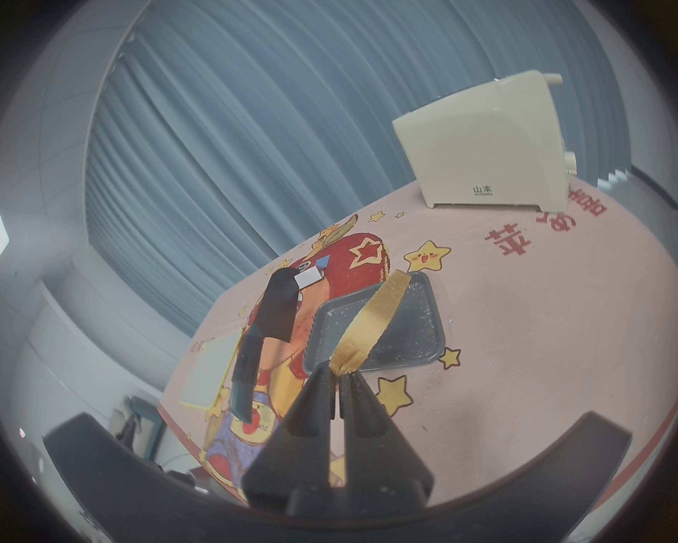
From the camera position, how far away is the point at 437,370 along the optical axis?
5.02 inches

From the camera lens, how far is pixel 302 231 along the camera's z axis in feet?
3.570

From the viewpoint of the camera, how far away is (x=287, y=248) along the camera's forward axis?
1.163m

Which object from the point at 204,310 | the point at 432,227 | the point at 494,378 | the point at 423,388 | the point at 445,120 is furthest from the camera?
the point at 204,310

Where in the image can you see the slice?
(374,317)

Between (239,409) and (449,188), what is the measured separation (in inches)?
15.14

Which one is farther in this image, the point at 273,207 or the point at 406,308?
the point at 273,207

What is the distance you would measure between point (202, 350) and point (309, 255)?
439mm

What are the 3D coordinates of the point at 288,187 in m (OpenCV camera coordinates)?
(-0.284, -0.470, 0.952)

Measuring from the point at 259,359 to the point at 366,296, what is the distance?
0.156 meters

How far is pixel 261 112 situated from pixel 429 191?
911mm

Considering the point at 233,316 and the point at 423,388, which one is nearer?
the point at 423,388

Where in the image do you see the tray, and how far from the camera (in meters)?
[416,324], 0.164 meters

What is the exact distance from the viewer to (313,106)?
0.646 meters

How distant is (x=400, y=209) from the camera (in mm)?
345

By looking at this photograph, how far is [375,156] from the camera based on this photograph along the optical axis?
2.534ft

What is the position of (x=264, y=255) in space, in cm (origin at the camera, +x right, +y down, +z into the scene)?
(-51.6, -10.7, 121.8)

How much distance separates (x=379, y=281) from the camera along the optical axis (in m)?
0.243

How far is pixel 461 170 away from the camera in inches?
7.67
